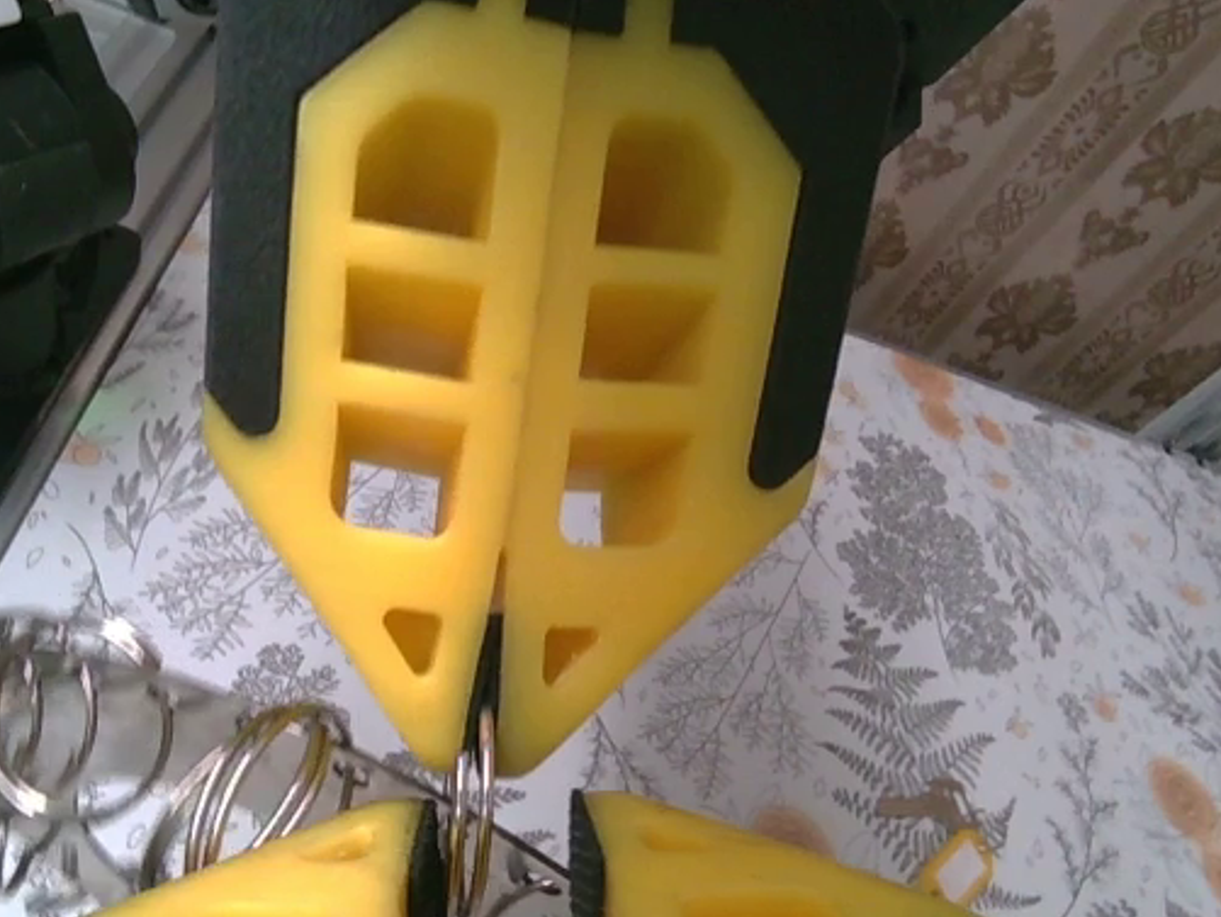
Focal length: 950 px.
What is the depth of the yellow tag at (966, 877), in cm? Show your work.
True size ≈ 2.5 cm
Endpoints: (939, 850), (982, 893)
Apparent size = sqrt((982 - 939)^2 + (893 - 850)^2) = 61 px
Depth = focal length * true size / apparent size = 950 * 2.5 / 61 = 38.9 cm
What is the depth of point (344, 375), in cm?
7.5
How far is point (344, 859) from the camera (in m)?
0.076
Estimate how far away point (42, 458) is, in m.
0.373
